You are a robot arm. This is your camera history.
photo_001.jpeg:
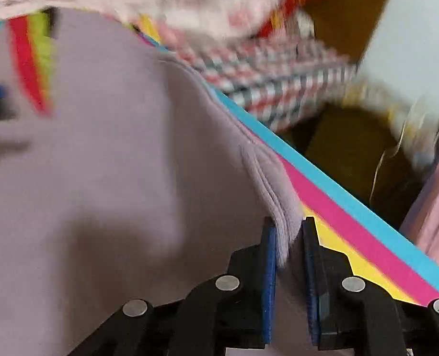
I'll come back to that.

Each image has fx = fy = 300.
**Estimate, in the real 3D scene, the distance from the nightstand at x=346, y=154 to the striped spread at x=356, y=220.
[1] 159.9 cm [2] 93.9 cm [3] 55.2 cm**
2

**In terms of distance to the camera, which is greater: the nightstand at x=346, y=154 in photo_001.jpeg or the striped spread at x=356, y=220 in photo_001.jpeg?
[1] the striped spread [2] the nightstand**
2

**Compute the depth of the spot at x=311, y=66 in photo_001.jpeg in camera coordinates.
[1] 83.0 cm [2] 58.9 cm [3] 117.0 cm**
3

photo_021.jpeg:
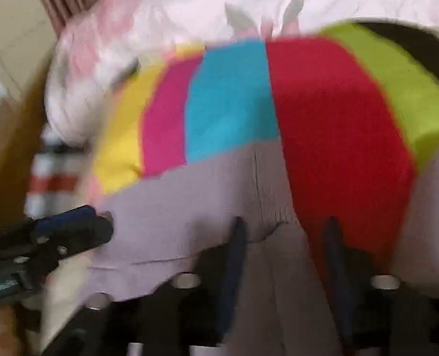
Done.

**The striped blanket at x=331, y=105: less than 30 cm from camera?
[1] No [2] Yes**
2

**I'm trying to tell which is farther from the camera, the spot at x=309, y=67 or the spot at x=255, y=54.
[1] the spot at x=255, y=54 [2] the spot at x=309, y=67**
1

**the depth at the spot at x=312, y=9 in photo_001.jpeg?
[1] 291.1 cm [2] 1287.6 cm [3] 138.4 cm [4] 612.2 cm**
3

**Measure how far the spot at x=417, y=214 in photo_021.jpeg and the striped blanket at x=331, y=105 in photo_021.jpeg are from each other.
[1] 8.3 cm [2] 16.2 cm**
1

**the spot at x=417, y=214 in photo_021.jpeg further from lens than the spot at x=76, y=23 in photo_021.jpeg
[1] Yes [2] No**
2

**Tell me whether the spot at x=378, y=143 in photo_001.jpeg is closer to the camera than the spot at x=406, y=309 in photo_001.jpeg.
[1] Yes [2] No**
2

